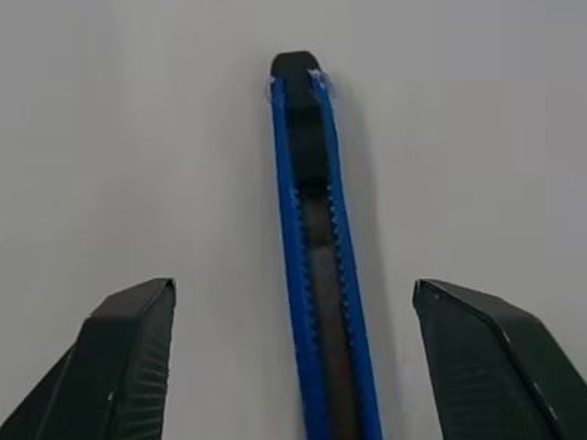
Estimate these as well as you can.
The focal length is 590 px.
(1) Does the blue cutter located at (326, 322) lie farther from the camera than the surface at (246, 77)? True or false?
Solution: false
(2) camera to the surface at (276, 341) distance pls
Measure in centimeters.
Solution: about 12.2 cm
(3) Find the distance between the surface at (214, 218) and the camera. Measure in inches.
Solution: about 5.3 in
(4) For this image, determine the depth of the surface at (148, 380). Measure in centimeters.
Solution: about 7.7 cm
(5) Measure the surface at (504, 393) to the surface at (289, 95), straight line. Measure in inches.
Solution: about 3.8 in
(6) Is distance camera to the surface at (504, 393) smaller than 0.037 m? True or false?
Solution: false
